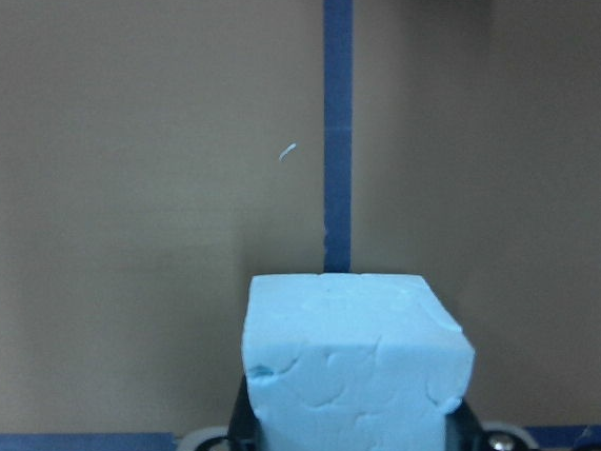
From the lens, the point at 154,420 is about 0.19 m away.
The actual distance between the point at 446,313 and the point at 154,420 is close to 0.12 m.
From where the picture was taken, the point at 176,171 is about 0.17 m away.
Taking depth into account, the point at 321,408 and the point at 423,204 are 0.08 m apart.
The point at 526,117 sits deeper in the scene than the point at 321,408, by 0.04 m.
